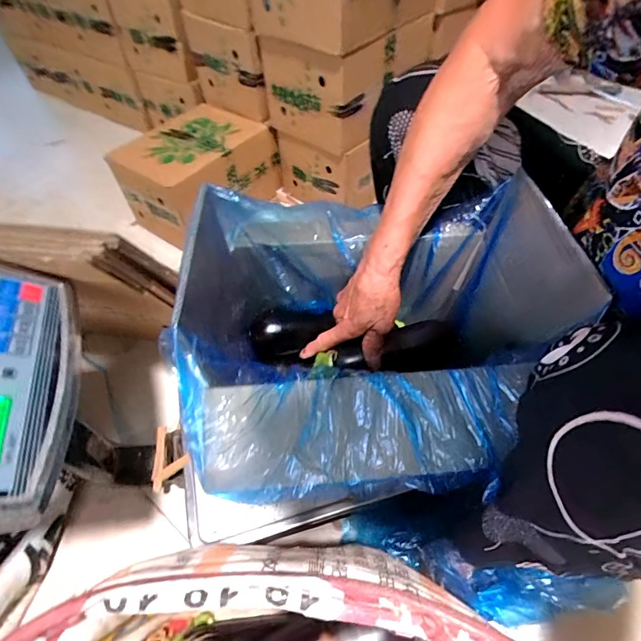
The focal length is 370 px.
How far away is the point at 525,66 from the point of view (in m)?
0.30

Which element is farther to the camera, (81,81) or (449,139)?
(81,81)

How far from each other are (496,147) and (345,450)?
0.35 meters

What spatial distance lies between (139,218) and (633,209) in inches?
36.39

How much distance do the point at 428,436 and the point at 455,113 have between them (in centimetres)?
27.9

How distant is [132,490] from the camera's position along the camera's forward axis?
1.782 feet

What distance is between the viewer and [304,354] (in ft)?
1.54

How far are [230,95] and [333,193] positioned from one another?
0.32 m

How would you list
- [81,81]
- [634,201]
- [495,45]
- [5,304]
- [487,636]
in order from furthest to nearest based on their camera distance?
[81,81] > [5,304] > [495,45] > [487,636] > [634,201]

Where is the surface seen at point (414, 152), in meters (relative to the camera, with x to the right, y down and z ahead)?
(0.087, -0.155, 0.346)

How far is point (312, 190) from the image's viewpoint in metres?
0.92

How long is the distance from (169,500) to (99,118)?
4.388 feet

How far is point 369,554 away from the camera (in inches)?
14.22

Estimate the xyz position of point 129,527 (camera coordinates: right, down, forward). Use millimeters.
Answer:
(-276, 298, 541)

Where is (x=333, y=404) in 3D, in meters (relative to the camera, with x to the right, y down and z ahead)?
(0.010, 0.069, 0.306)

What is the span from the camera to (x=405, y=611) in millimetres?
288

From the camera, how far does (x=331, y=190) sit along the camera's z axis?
0.86m

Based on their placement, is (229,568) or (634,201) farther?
(229,568)

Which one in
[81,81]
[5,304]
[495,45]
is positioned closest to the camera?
[495,45]

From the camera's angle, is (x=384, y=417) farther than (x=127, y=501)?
No

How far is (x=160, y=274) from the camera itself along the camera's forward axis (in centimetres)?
45.6

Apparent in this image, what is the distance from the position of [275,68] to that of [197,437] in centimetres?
73.4

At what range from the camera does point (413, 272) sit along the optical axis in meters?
0.47
